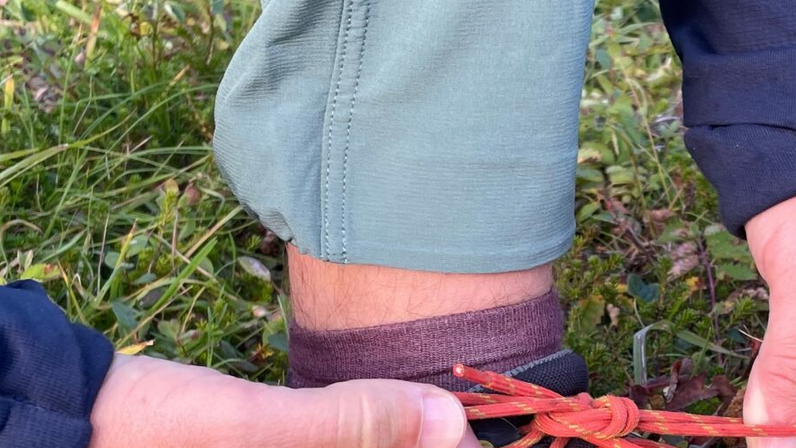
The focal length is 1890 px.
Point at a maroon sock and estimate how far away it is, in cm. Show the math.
Location: (446, 348)
Edges: (290, 356), (573, 353)
Span in the image = sqrt((573 - 290)**2 + (356 - 353)**2) = 283 px
Actual span ~ 8.8 cm
Depth = focal length * actual span / span in the image = 1890 * 8.8 / 283 = 58.8 cm
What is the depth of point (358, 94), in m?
0.55
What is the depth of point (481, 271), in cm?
57.2
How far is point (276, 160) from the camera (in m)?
0.56
